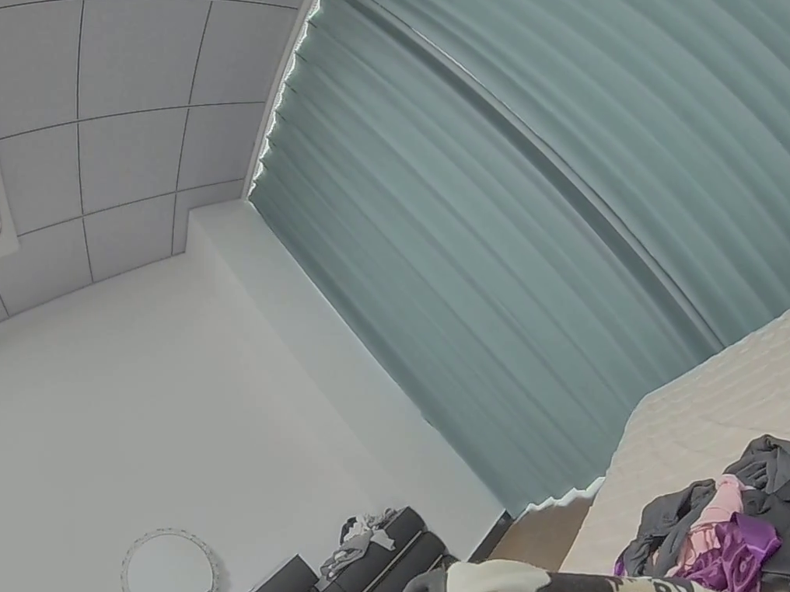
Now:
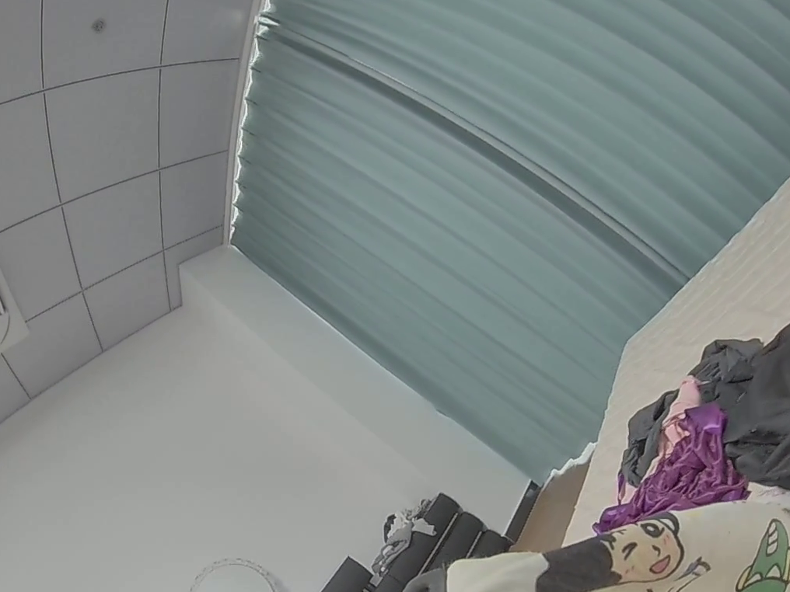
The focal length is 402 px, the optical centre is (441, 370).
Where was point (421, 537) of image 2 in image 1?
[378, 549]
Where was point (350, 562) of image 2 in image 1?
[298, 560]
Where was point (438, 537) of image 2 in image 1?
[396, 552]
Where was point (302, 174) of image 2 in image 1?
[336, 143]
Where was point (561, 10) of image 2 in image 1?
[651, 28]
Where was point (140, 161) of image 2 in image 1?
[170, 93]
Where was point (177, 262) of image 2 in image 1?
[188, 206]
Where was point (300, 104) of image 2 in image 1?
[350, 69]
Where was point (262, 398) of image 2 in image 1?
[245, 366]
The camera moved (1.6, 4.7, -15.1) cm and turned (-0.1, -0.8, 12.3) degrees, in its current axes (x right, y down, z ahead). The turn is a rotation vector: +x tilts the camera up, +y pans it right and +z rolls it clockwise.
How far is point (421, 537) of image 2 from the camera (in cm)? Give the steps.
In image 1: (378, 549)
Lens distortion: too large to triangulate
Estimated depth ≈ 211.8 cm
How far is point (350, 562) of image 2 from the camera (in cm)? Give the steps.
In image 1: (298, 560)
Lens distortion: too large to triangulate
Estimated depth ≈ 187.6 cm
